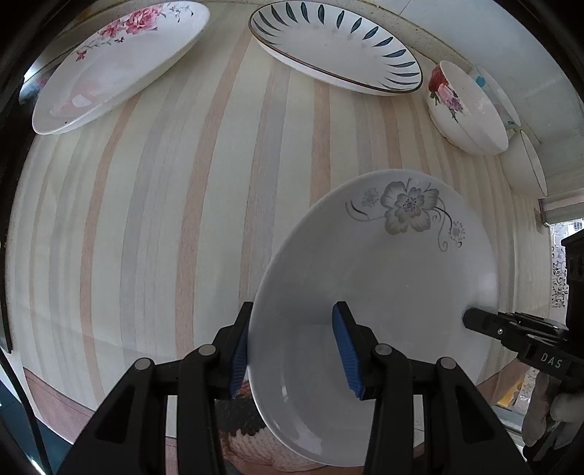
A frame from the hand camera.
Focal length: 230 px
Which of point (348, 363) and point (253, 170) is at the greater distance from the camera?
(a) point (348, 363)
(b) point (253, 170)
b
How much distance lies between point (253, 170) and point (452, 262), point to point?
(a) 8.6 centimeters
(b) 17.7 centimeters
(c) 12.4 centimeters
b
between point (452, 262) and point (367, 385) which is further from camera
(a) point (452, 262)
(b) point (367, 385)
a
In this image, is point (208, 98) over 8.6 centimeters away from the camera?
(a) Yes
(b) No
a
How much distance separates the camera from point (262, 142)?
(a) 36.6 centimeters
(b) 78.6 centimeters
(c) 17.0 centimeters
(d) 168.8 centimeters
c
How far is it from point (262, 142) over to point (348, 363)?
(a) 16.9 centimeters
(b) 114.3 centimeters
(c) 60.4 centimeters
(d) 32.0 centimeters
a
